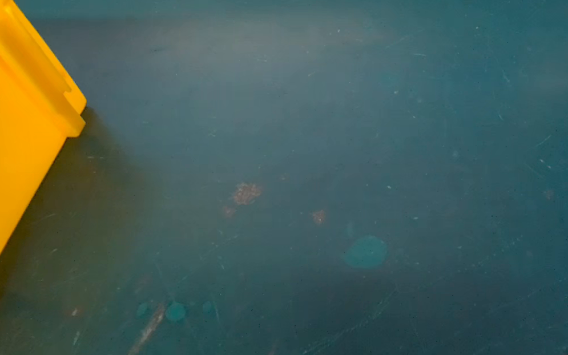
[INFO] the spot at 393,331 depth from viewpoint (m): 0.16
[INFO] range to the spot at 488,10 (m): 0.26
[INFO] depth to the spot at 102,272 (m): 0.19
